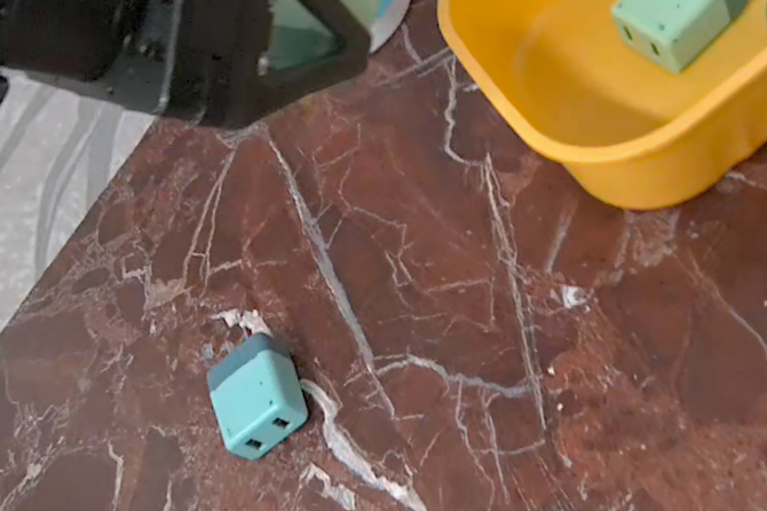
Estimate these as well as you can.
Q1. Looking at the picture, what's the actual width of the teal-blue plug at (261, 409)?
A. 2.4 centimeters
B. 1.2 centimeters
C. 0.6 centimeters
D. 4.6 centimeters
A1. D.

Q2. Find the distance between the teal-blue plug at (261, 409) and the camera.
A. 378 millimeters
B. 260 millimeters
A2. A.

